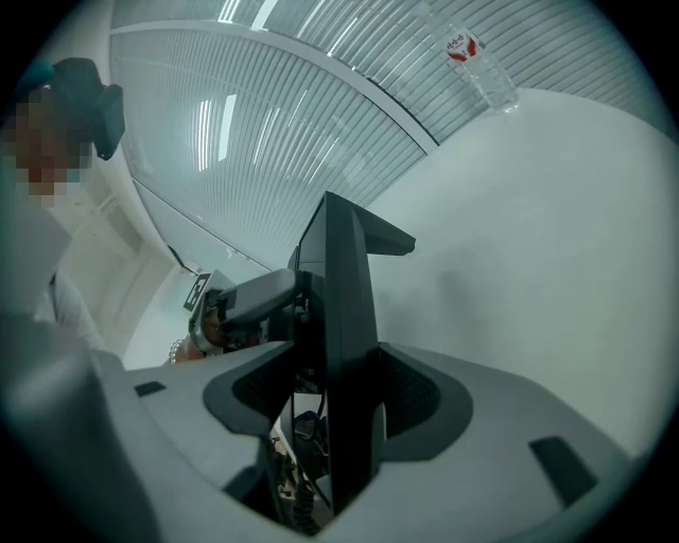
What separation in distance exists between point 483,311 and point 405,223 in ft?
0.656

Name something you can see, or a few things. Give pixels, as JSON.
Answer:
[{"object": "coiled cord", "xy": [305, 513]}, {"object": "clear water bottle", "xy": [483, 69]}]

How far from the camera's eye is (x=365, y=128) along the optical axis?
0.345m

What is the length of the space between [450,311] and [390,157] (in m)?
0.441

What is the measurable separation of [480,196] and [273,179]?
0.623 meters

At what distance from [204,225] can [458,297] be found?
1.322 m

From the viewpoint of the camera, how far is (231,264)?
1.241 m

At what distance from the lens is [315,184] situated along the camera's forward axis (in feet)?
1.695

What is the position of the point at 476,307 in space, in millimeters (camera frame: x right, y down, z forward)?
(114, 32, 108)

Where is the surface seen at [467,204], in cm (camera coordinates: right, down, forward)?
(16.2, -8.2, 16.5)

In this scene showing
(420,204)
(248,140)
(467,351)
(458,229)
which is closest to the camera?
(467,351)

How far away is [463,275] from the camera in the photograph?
0.133 m

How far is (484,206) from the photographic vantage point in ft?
0.462

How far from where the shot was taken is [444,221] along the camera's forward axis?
0.618 ft

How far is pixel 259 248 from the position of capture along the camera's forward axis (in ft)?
3.030

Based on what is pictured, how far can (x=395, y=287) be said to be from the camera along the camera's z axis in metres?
0.209

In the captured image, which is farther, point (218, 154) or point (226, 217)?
point (226, 217)

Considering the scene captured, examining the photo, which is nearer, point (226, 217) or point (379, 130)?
point (379, 130)
